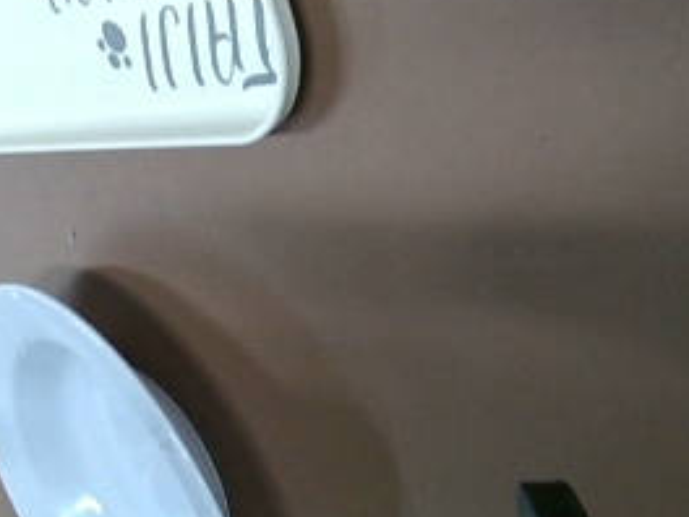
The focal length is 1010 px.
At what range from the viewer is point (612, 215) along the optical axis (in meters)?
0.25

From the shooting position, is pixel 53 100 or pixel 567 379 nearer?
pixel 567 379

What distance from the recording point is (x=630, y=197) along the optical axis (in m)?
0.25

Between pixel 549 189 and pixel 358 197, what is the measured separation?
0.235ft

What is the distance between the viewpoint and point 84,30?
379 mm

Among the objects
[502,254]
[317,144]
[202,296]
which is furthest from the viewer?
[202,296]

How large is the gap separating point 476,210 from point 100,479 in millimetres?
316

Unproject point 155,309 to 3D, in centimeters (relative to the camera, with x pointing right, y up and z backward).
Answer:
(-8.2, -2.1, -43.7)

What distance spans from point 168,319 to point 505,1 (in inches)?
9.28

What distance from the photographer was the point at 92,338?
0.41 meters

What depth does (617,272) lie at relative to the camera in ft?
0.85

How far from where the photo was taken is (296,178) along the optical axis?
335mm

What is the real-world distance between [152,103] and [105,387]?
0.17 metres

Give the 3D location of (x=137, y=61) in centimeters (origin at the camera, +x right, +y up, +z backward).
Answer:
(-7.7, 7.3, -36.4)

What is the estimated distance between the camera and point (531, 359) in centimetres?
29.4

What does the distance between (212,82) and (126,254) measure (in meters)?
0.12

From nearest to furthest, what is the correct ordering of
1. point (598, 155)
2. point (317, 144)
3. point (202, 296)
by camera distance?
point (598, 155) < point (317, 144) < point (202, 296)

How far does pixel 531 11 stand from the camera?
0.24 metres

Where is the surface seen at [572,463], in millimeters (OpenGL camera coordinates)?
(65, -57, -300)

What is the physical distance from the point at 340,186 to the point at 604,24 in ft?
0.37

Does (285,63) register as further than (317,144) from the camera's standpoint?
No

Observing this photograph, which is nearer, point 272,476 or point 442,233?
point 442,233

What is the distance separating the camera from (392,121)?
29.2 cm
